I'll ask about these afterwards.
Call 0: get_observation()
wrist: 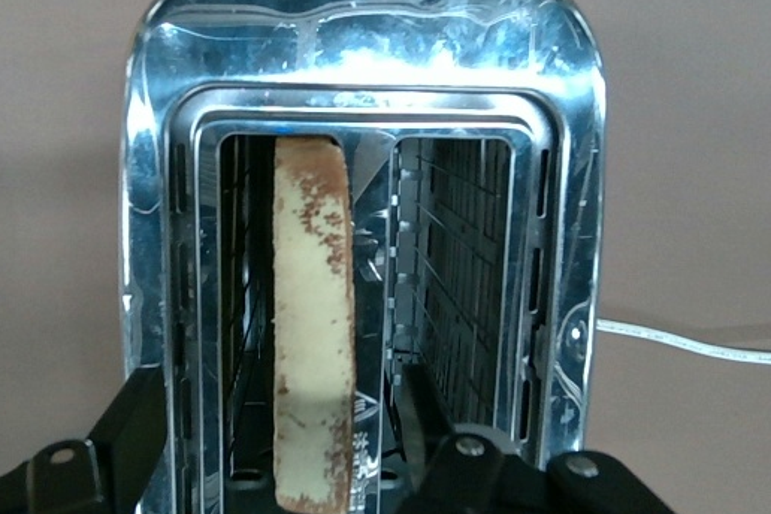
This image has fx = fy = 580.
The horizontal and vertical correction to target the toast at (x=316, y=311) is 1.0 cm right and 3.2 cm up.
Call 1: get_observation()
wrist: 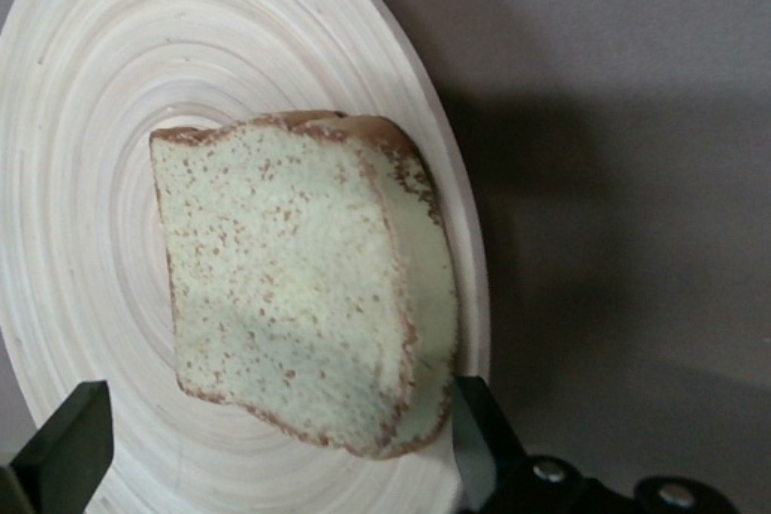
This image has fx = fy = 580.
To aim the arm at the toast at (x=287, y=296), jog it 0.1 cm right and 1.9 cm up.
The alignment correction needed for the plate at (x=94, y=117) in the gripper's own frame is 10.2 cm left and 7.5 cm up.
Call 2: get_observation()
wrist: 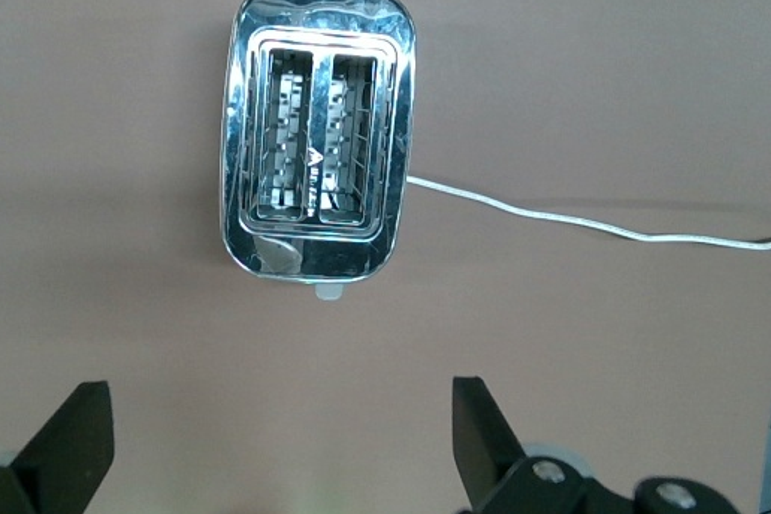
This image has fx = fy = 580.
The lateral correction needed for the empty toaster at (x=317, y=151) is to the right.
